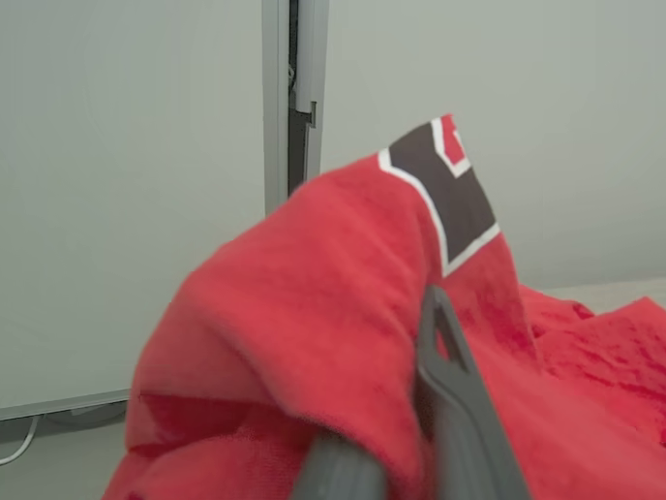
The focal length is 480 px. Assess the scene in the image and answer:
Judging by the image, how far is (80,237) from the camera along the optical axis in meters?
0.64

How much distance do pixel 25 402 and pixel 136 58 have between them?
495 mm

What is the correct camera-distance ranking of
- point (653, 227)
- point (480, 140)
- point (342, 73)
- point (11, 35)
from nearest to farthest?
point (11, 35) → point (342, 73) → point (480, 140) → point (653, 227)

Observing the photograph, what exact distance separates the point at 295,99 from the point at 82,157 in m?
0.26

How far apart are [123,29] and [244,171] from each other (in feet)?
0.65

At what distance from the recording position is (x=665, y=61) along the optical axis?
2.396 ft

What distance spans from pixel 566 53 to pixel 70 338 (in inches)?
32.38

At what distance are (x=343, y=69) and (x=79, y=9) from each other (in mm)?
289

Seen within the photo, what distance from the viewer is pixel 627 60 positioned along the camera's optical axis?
0.71m

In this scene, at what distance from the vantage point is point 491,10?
0.64 m

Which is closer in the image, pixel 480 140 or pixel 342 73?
pixel 342 73

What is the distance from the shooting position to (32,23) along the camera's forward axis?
21.28 inches

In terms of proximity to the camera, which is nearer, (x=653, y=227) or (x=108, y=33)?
(x=108, y=33)

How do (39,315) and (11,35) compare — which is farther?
(39,315)

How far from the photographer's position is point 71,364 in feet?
2.33

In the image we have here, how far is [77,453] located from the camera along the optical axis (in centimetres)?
74.0

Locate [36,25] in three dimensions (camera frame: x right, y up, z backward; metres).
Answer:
(-0.302, 0.230, -0.542)

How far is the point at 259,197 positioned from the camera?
26.66 inches

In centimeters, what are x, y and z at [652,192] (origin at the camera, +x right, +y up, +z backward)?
(63.2, 11.9, -85.3)

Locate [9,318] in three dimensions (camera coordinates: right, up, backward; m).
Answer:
(-0.407, -0.088, -0.659)

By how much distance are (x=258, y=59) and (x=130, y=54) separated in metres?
0.14

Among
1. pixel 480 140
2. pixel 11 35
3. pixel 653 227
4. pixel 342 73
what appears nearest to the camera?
pixel 11 35

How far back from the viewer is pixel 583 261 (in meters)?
0.88
